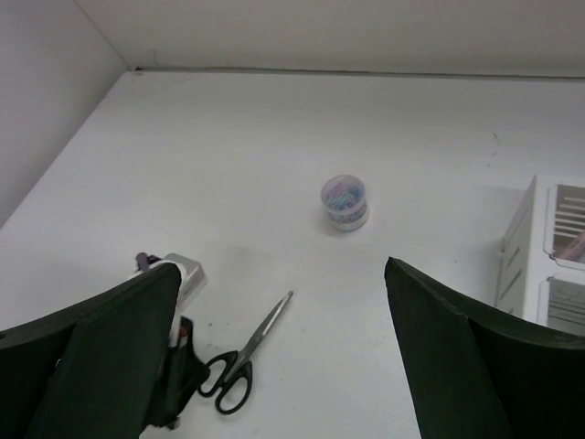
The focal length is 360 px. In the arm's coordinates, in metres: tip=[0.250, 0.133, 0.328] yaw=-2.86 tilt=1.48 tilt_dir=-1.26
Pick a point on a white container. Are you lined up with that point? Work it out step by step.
White container: pixel (541, 287)
Going straight down, the gripper lands at: (364, 392)
Error right in the picture ≈ 0.157 m
Error up in the picture ≈ 0.046 m
Picture right, in the arm's axes = (cos(yaw), sin(yaw)) = (cos(-2.86), sin(-2.86)) = (-0.961, -0.278)
Picture up, in the arm's axes = (-sin(yaw), cos(yaw)) = (0.278, -0.961)
Move = error right × picture right + error up × picture up = 0.157 × (-0.961, -0.278) + 0.046 × (0.278, -0.961) = (-0.138, -0.088) m
Goal = tip + move = (0.250, 0.133) + (-0.138, -0.088) = (0.112, 0.045) m
Length of the move = √((-0.138)² + (-0.088)²) = 0.164 m
Lined up (within 0.02 m)? 0.164 ≥ 0.02, so no
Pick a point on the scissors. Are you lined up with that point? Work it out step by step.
Scissors: pixel (239, 365)
Going straight down, the gripper lands at: (364, 392)
Error right in the picture ≈ -0.142 m
Error up in the picture ≈ 0.035 m
Picture right, in the arm's axes = (cos(yaw), sin(yaw)) = (cos(-2.86), sin(-2.86)) = (-0.961, -0.278)
Picture up, in the arm's axes = (-sin(yaw), cos(yaw)) = (0.278, -0.961)
Move = error right × picture right + error up × picture up = -0.142 × (-0.961, -0.278) + 0.035 × (0.278, -0.961) = (0.146, 0.006) m
Goal = tip + move = (0.250, 0.133) + (0.146, 0.006) = (0.396, 0.139) m
Length of the move = √(0.146² + 0.006²) = 0.146 m
Lined up (within 0.02 m)? 0.146 ≥ 0.02, so no
